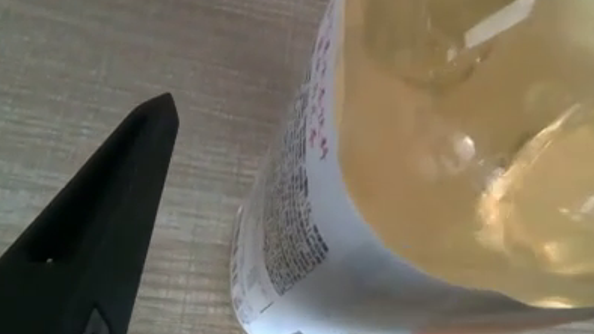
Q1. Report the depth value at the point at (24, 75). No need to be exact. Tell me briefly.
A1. Around 181 mm.

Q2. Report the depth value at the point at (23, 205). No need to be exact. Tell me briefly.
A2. Around 165 mm.

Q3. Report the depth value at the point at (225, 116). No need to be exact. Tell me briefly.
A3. Around 195 mm.

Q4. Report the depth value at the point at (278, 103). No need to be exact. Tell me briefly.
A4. Around 203 mm.

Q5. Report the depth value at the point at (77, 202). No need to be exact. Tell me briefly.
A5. Around 88 mm.

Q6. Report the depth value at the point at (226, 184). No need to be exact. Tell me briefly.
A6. Around 186 mm.

